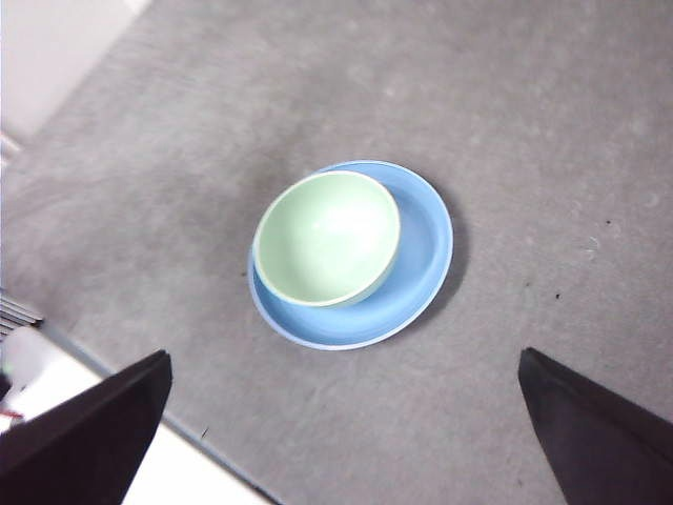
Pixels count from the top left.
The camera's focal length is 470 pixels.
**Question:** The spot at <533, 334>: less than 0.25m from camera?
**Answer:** Nope

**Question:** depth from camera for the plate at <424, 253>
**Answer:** 0.436m

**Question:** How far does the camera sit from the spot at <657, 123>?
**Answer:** 0.431m

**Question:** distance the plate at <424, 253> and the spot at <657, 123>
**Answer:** 0.241m

